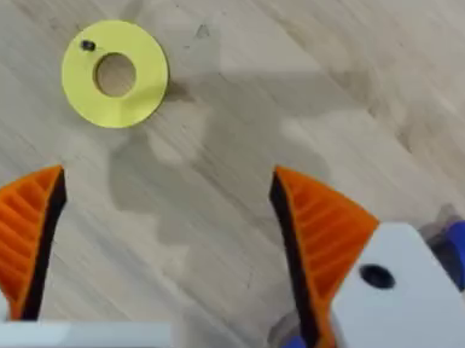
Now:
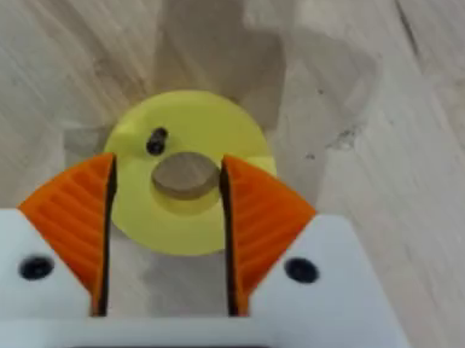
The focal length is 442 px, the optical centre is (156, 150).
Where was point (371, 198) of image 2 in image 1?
[234, 65]
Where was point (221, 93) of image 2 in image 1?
[123, 21]
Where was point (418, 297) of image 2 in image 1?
[299, 132]
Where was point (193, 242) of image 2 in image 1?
[130, 114]
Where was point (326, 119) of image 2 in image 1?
[186, 21]
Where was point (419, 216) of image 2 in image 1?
[269, 70]
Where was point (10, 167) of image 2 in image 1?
[13, 100]
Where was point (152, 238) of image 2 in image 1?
[104, 118]
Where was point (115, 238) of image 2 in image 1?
[86, 136]
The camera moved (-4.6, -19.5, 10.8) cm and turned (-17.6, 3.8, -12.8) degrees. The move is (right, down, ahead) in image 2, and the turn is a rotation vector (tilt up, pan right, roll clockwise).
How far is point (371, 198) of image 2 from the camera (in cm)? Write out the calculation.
In image 1: (234, 65)
Lens distortion: small
Corrected for the turn = (234, 65) rotated by (17.6, -3.8, 12.8) degrees = (246, -67)
Shift in y = -67 − 198 = -265 px
Pixels from centre = -67 − 150 = -217 px
Depth = (focal length × move down − pixels from centre × move ahead) ÷ shift = (442 × (-19.5) − (-217) × 10.8) ÷ (-265) = (-8619 − (-2343.6)) ÷ (-265) = -6275.4 ÷ (-265) = 23.7 cm
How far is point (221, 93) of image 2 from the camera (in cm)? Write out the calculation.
In image 1: (123, 21)
Lens distortion: small
Corrected for the turn = (123, 21) rotated by (17.6, -3.8, 12.8) degrees = (137, -156)
Shift in y = -156 − 93 = -249 px
Pixels from centre = -156 − 150 = -306 px
Depth = (focal length × move down − pixels from centre × move ahead) ÷ shift = (442 × (-19.5) − (-306) × 10.8) ÷ (-249) = (-8619 − (-3304.8)) ÷ (-249) = -5314.2 ÷ (-249) = 21.3 cm
